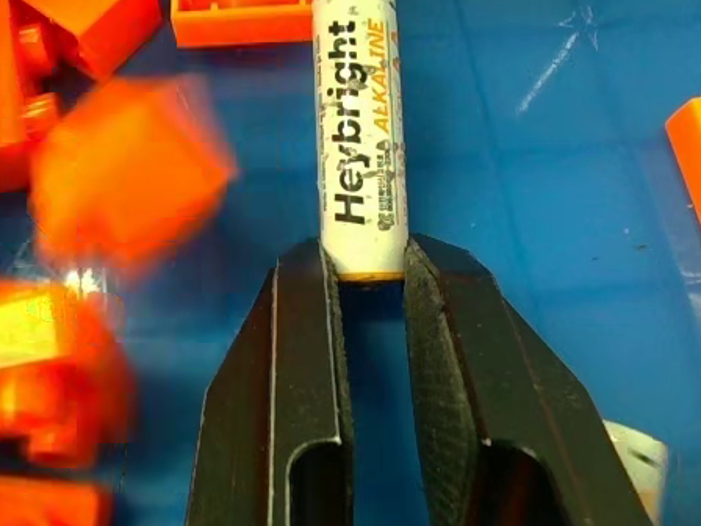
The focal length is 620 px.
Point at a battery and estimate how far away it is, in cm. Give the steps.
Location: (355, 30)
Edges: (317, 133), (403, 129)
Size in the image = √((403 - 317)² + (133 - 129)²) = 86 px
True size ≈ 1.4 cm
Distance = focal length × true size / size in the image = 620 × 1.4 / 86 = 10.1 cm
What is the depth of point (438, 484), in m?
0.071
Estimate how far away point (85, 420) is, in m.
0.086
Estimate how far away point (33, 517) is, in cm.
8.2
